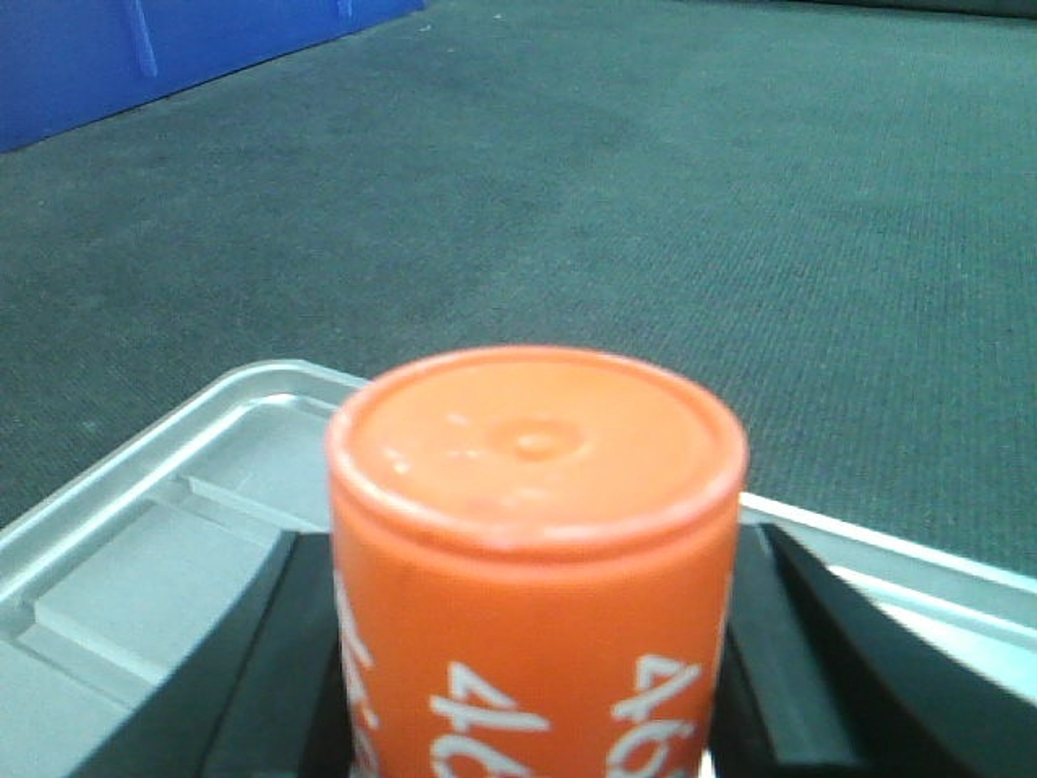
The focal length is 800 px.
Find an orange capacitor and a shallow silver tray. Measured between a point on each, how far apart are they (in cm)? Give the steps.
Orange capacitor: at (535, 498), depth ≈ 7.2 cm
Shallow silver tray: at (120, 571), depth ≈ 17.3 cm
Offset in the image plane ≈ 9.2 cm
Depth offset = 17.3 - 7.2 = 10.1 cm
Straight-line distance = sqrt(offset in the image plane^2 + depth offset^2) = sqrt(9.2^2 + 10.1^2) = 13.7 cm
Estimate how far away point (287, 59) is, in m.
0.546
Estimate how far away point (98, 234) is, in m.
0.317
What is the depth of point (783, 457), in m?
0.205
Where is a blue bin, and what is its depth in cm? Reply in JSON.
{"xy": [81, 60], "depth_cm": 41.7}
